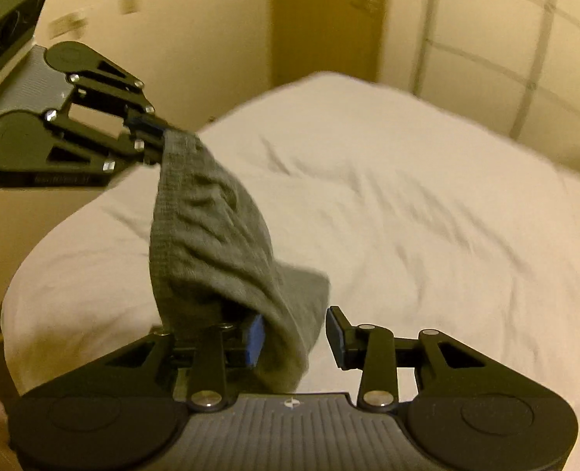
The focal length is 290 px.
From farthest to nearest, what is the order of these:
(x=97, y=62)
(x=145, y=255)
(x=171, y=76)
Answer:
(x=171, y=76) > (x=145, y=255) > (x=97, y=62)

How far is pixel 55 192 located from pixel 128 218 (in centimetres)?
107.0

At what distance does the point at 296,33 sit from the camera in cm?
190.6

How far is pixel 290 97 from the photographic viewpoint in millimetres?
865

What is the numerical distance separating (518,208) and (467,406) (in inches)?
29.57

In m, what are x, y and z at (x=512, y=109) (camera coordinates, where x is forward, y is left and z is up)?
(1.377, -1.501, 0.884)

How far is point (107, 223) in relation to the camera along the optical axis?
1.585ft

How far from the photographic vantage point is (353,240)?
48.5 centimetres

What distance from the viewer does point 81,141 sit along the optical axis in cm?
16.3

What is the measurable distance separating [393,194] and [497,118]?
1.703m

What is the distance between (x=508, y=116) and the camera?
1420 millimetres

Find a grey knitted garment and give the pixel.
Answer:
[210, 233]

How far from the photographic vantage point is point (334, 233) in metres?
0.495

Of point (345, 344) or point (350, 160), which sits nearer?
point (345, 344)

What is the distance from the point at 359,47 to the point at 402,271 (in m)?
1.966

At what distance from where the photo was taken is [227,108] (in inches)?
83.09

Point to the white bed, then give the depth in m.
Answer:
(411, 226), 0.512 m

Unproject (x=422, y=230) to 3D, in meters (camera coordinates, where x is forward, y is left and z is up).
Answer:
(0.507, -0.251, 0.011)

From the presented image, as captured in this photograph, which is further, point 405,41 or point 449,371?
point 405,41
